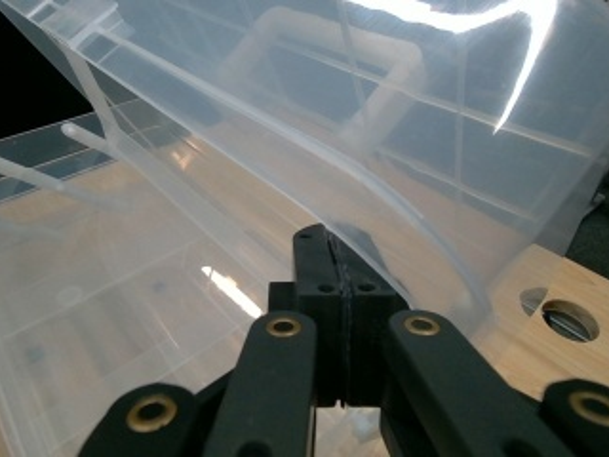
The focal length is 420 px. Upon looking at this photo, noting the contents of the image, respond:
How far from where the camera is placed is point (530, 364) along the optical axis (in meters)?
0.36

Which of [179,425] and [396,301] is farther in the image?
[396,301]

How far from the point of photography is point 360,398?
0.08 meters

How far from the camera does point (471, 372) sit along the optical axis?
0.06m

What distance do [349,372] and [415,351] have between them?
21mm

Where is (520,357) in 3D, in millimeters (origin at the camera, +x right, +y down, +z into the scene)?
(189, 113, 366)

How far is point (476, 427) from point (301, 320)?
0.03 meters

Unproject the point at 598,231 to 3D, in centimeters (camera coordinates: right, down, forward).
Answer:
(106.6, 1.1, 151.8)

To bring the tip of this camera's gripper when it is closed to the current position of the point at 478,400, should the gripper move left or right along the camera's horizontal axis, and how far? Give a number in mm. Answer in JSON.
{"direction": "right", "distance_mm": 17}

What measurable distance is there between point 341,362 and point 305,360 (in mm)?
23

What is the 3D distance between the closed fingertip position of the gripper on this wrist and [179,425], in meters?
0.07

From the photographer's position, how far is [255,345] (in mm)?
66

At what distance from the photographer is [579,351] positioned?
0.37m

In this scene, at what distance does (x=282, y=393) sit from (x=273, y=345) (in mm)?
11

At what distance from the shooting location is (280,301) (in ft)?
0.29

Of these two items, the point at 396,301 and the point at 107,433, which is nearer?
the point at 107,433

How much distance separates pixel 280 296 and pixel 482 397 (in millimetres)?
46

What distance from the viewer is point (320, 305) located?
0.08 m

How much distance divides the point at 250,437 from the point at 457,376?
0.101 ft

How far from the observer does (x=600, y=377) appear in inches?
13.90

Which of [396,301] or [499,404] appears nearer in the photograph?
[499,404]

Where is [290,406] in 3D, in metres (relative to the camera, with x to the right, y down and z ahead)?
(-0.002, 0.023, 0.054)

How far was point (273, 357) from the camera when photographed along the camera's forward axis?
0.209ft

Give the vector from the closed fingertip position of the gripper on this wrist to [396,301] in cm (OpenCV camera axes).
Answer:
(1.3, 0.8, -2.9)
